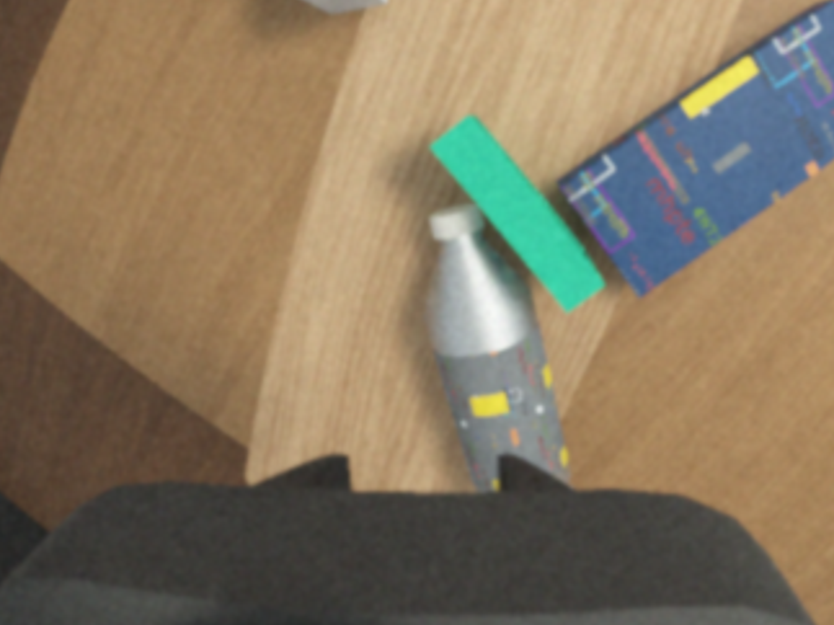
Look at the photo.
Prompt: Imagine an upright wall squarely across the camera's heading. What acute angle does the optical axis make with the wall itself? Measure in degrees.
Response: 21 deg

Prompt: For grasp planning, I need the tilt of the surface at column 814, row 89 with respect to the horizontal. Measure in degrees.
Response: 0 deg

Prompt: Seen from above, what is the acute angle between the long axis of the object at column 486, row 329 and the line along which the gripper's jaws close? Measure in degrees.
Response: 76 deg

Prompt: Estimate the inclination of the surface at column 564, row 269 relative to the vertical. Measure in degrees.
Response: 90 deg

